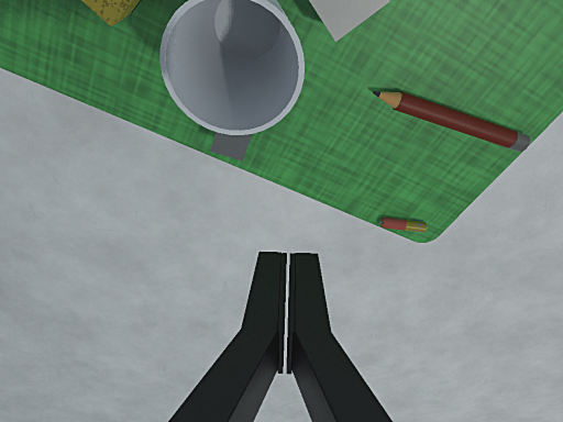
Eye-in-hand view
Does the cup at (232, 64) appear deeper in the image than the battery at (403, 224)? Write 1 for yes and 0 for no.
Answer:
0
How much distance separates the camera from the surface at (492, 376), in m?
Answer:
0.567 meters
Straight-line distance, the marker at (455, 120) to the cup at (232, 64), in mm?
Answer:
178 millimeters
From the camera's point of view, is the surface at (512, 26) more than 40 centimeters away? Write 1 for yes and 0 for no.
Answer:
0
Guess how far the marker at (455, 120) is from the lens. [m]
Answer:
0.312 meters
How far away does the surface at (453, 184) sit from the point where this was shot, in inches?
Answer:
14.4 inches
